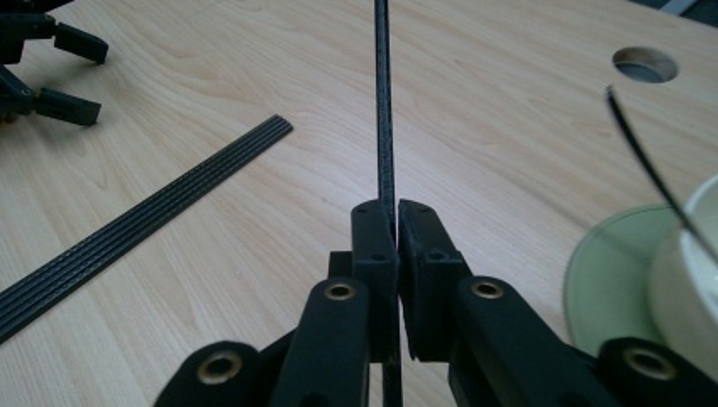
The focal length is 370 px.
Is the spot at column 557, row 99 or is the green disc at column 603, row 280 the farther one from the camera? The spot at column 557, row 99.
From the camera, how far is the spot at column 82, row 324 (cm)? 22.1 centimetres.
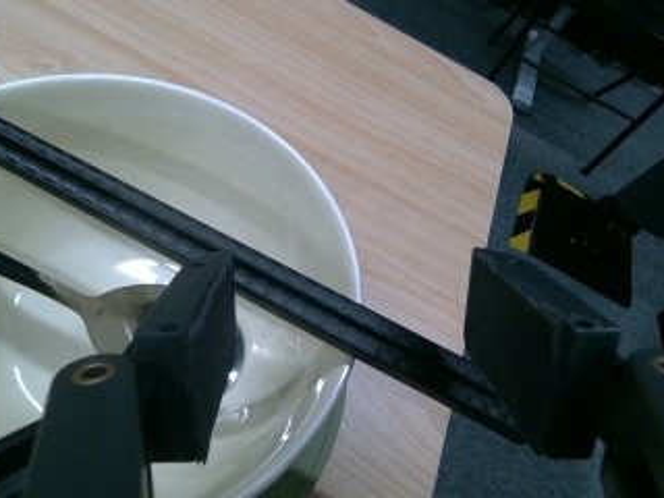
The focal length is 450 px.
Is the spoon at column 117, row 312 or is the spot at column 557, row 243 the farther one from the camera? The spot at column 557, row 243.
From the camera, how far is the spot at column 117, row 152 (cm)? 14.1 centimetres.
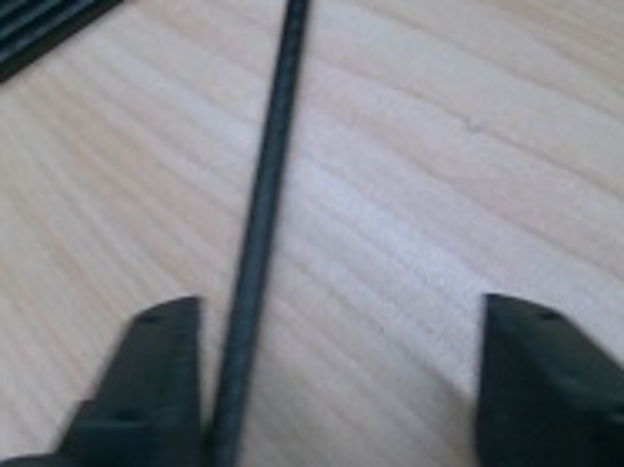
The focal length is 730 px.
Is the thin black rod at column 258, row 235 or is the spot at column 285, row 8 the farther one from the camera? The spot at column 285, row 8.
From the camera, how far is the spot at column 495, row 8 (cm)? 15.5 centimetres.
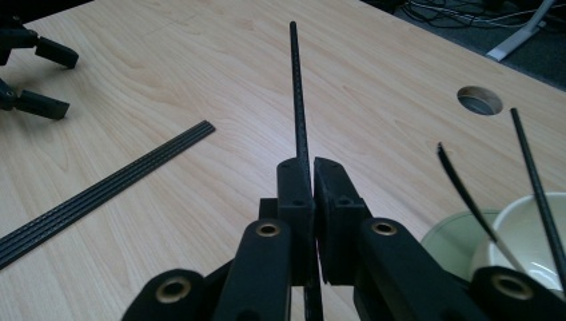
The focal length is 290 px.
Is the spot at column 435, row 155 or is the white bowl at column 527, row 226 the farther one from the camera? The spot at column 435, row 155.
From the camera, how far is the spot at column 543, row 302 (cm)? 5.0 centimetres.
